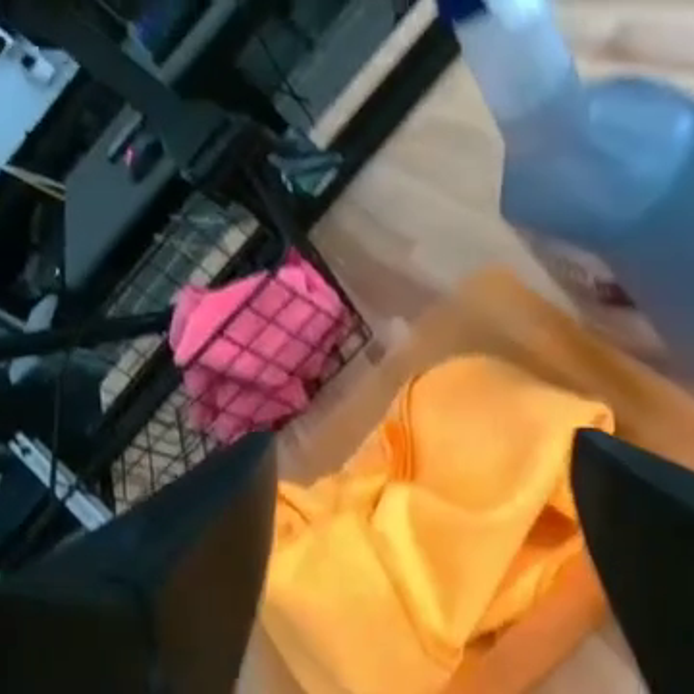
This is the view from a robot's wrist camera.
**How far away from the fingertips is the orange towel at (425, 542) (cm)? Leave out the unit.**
18.1

